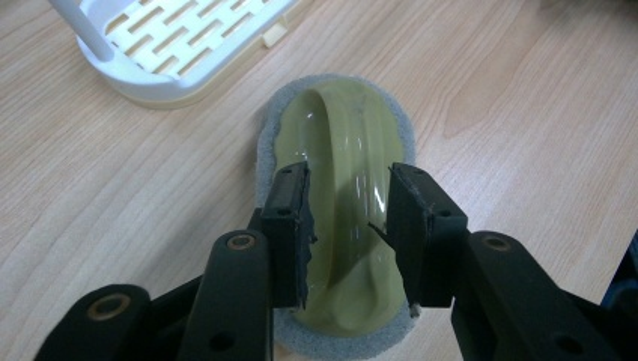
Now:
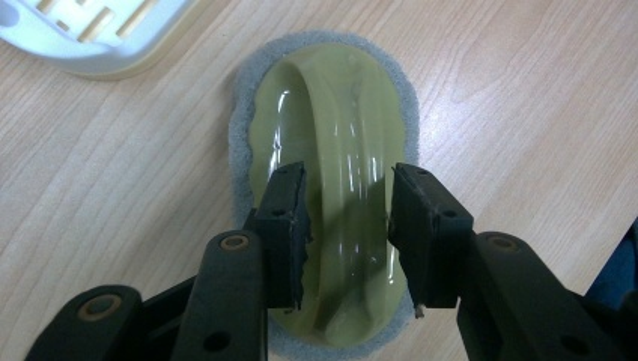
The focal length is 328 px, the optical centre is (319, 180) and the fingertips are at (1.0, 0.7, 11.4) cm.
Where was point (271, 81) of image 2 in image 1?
[295, 107]
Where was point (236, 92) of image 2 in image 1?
[266, 116]
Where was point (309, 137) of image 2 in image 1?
[324, 153]
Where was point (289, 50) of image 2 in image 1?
[310, 84]
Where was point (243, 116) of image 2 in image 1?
[270, 133]
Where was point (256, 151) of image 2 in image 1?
[279, 160]
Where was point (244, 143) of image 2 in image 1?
[270, 154]
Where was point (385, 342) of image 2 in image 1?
[393, 344]
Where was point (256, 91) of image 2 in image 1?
[282, 114]
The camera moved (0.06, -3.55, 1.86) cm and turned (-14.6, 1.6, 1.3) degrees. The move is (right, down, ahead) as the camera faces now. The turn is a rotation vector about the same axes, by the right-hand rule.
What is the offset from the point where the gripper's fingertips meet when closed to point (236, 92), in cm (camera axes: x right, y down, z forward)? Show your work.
In image 1: (266, 116)
Lens distortion: small
Corrected for the turn = (266, 116) rotated by (14.6, -1.6, -1.3) degrees = (249, 23)
Shift in y = 23 - 92 = -69 px
Pixels from centre = 23 - 180 = -157 px
Depth = (focal length * move down - pixels from centre * move ahead) / shift = (328 * (-3.55) - (-157) * 1.86) / (-69) = (-1164.4 - (-292.02)) / (-69) = -872.38 / (-69) = 12.6 cm
Right of the camera = (x - centre x) * depth / focal length = (236 - 319) * 12.6 / 328 = -3.2 cm
Down from the camera = (y - centre y) * depth / focal length = (92 - 180) * 12.6 / 328 = -3.4 cm
Offset = (right, down, depth) - fingertips = (-3.2, -3.4, 12.6) - (1.0, 0.7, 11.4) = (-4.2, -4.1, 1.2) cm
Between the fingers? no
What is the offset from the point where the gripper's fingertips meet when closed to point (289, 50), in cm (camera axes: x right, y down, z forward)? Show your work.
In image 1: (310, 84)
Lens distortion: small
Corrected for the turn = (310, 84) rotated by (14.6, -1.6, -1.3) degrees = (296, -16)
Shift in y = -16 - 50 = -66 px
Pixels from centre = -16 - 180 = -196 px
Depth = (focal length * move down - pixels from centre * move ahead) / shift = (328 * (-3.55) - (-196) * 1.86) / (-66) = (-1164.4 - (-364.56)) / (-66) = -799.84 / (-66) = 12.1 cm
Right of the camera = (x - centre x) * depth / focal length = (289 - 319) * 12.1 / 328 = -1.1 cm
Down from the camera = (y - centre y) * depth / focal length = (50 - 180) * 12.1 / 328 = -4.8 cm
Offset = (right, down, depth) - fingertips = (-1.1, -4.8, 12.1) - (1.0, 0.7, 11.4) = (-2.1, -5.5, 0.7) cm
Between the fingers? no
